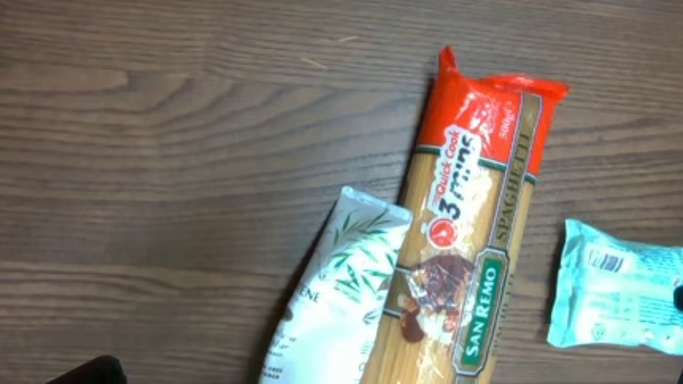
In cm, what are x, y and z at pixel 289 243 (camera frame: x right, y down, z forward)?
(-3.2, 3.3, 33.8)

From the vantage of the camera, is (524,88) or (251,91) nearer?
(524,88)

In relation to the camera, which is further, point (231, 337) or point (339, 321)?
point (231, 337)

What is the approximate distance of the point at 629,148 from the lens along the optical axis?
1.174ft

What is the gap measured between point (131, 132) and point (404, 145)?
17.4cm

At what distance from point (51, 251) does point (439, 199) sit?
23.8 centimetres

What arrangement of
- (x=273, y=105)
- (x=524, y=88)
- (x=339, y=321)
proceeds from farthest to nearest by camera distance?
(x=273, y=105)
(x=524, y=88)
(x=339, y=321)

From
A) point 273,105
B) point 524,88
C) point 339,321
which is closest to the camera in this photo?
point 339,321

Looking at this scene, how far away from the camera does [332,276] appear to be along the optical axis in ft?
0.974

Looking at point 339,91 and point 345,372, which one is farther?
point 339,91

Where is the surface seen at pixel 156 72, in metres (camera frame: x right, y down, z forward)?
(-0.116, -0.076, 0.342)

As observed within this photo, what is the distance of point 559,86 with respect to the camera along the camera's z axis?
0.323 meters

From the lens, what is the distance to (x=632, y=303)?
33.6 cm

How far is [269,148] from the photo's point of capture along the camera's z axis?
0.342 meters

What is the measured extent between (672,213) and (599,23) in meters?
0.151

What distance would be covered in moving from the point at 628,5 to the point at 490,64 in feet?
0.395

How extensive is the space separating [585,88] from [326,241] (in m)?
0.217

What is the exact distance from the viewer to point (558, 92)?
0.321 m

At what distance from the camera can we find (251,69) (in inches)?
13.62

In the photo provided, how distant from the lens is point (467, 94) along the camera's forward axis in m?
0.314

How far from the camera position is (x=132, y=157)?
1.106 ft

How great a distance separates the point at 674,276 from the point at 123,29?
1.319 feet

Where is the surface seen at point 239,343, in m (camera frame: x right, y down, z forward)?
(-0.064, 0.096, 0.331)
